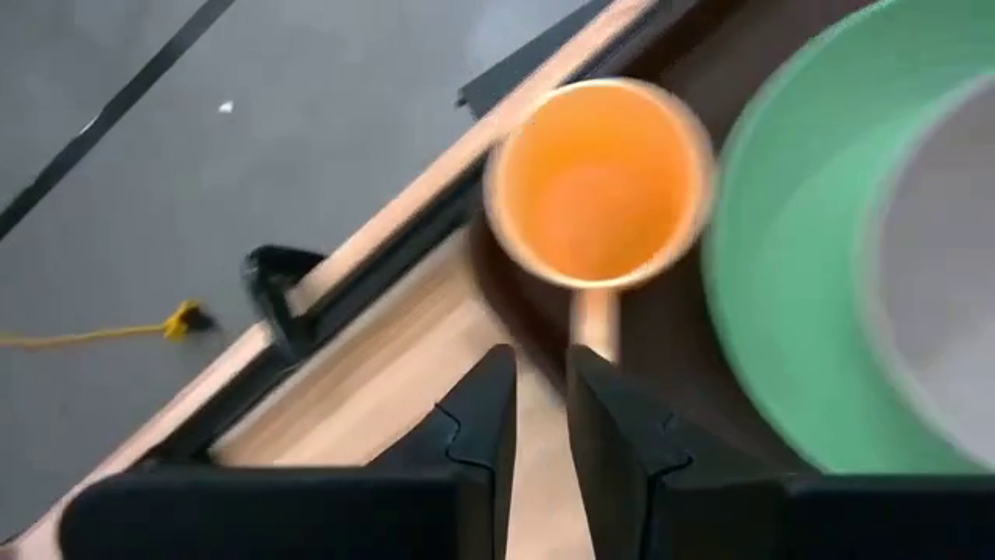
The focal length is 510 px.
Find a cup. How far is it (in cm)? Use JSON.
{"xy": [599, 184], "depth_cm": 26.3}
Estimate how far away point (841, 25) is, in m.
0.233
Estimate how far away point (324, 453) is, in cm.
32.8
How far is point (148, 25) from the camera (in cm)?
153.6
